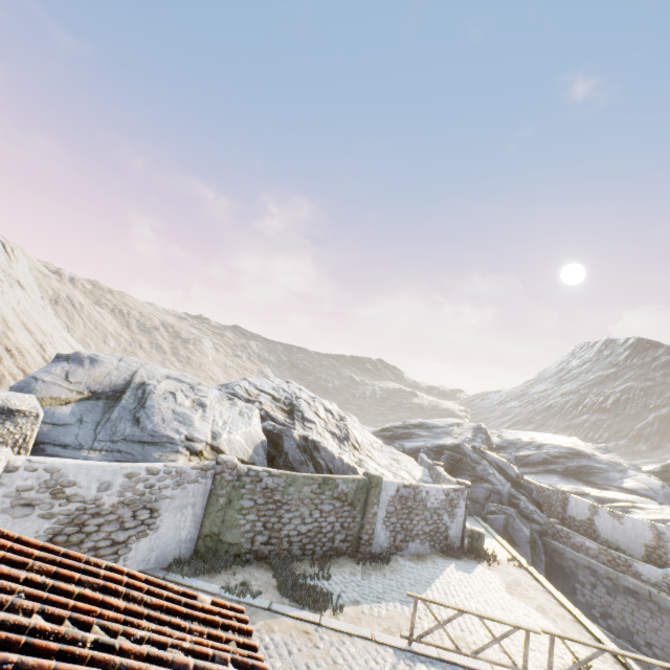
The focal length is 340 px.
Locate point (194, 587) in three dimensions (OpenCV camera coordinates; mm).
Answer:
(-3947, 7087, 9391)

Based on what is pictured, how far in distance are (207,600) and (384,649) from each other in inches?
287

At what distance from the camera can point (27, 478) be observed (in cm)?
798

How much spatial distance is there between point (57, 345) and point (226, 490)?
33491 mm

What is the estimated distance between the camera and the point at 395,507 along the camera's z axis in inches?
577

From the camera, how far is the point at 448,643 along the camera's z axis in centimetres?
935

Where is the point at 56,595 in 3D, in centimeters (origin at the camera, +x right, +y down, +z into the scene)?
(-240, 224, 289)

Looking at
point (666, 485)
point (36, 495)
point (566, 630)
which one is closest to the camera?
point (36, 495)

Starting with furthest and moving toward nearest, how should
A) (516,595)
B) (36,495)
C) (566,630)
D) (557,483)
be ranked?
(557,483)
(516,595)
(566,630)
(36,495)

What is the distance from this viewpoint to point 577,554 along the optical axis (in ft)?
65.8

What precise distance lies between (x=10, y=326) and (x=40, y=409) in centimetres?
2608

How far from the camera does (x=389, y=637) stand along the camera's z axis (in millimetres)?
9023

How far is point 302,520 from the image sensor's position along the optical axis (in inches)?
492

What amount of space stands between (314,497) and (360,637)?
15.0 feet

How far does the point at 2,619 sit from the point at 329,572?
1168 cm

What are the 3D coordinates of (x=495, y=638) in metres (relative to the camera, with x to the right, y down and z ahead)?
(4.19, 7.89, 8.73)

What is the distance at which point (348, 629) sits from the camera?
8961 mm

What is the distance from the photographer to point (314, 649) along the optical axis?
26.5 feet

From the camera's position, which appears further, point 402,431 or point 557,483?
point 402,431

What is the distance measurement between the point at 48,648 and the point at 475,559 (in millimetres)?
17941

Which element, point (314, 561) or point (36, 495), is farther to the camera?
point (314, 561)

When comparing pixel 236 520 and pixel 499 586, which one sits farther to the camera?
pixel 499 586

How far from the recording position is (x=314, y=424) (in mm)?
21109
